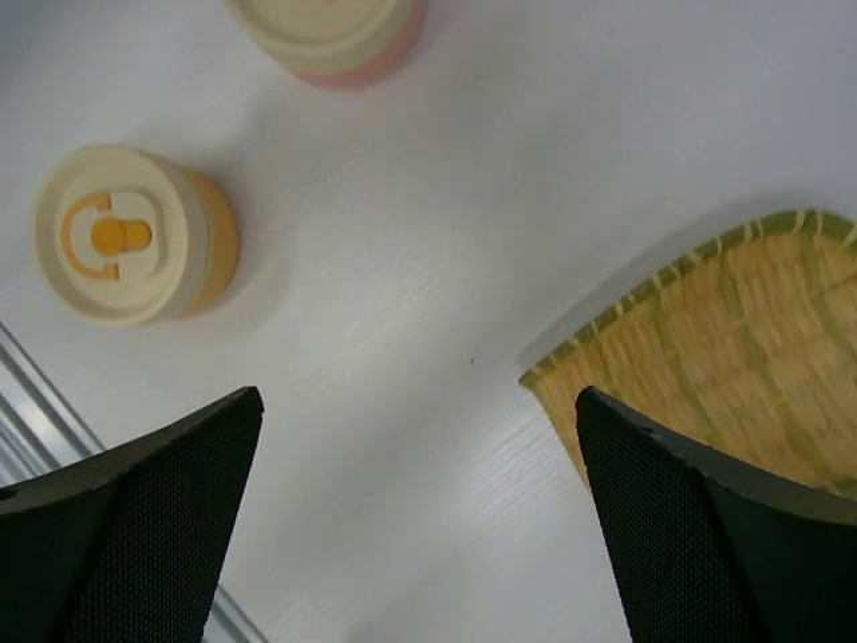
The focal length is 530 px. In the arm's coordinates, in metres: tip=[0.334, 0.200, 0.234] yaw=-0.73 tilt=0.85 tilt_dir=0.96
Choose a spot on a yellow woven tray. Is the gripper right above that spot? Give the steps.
Yellow woven tray: pixel (733, 347)
Where the gripper would land: (461, 347)
Error right in the picture ≈ 0.170 m
Error up in the picture ≈ 0.003 m
Picture right, in the arm's axes = (cos(yaw), sin(yaw)) = (cos(-0.73), sin(-0.73)) = (0.745, -0.667)
Picture up, in the arm's axes = (-sin(yaw), cos(yaw)) = (0.667, 0.745)
Move = error right × picture right + error up × picture up = 0.170 × (0.745, -0.667) + 0.003 × (0.667, 0.745) = (0.129, -0.111) m
Goal = tip + move = (0.334, 0.200) + (0.129, -0.111) = (0.463, 0.089) m
Length of the move = √(0.129² + (-0.111)²) = 0.170 m
Lined up (within 0.02 m)? 0.170 ≥ 0.02, so no
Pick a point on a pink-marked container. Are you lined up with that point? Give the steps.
Pink-marked container: pixel (335, 43)
Where the gripper would land: (461, 347)
Error right in the picture ≈ -0.068 m
Error up in the picture ≈ 0.177 m
Picture right, in the arm's axes = (cos(yaw), sin(yaw)) = (cos(-0.73), sin(-0.73)) = (0.745, -0.667)
Picture up, in the arm's axes = (-sin(yaw), cos(yaw)) = (0.667, 0.745)
Move = error right × picture right + error up × picture up = -0.068 × (0.745, -0.667) + 0.177 × (0.667, 0.745) = (0.067, 0.177) m
Goal = tip + move = (0.334, 0.200) + (0.067, 0.177) = (0.401, 0.377) m
Length of the move = √(0.067² + 0.177²) = 0.189 m
Lined up (within 0.02 m)? 0.189 ≥ 0.02, so no
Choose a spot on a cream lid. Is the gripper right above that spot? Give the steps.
Cream lid: pixel (121, 227)
Where the gripper would land: (461, 347)
Error right in the picture ≈ -0.209 m
Error up in the picture ≈ 0.076 m
Picture right, in the arm's axes = (cos(yaw), sin(yaw)) = (cos(-0.73), sin(-0.73)) = (0.745, -0.667)
Picture up, in the arm's axes = (-sin(yaw), cos(yaw)) = (0.667, 0.745)
Move = error right × picture right + error up × picture up = -0.209 × (0.745, -0.667) + 0.076 × (0.667, 0.745) = (-0.105, 0.196) m
Goal = tip + move = (0.334, 0.200) + (-0.105, 0.196) = (0.229, 0.396) m
Length of the move = √((-0.105)² + 0.196²) = 0.222 m
Lined up (within 0.02 m)? 0.222 ≥ 0.02, so no
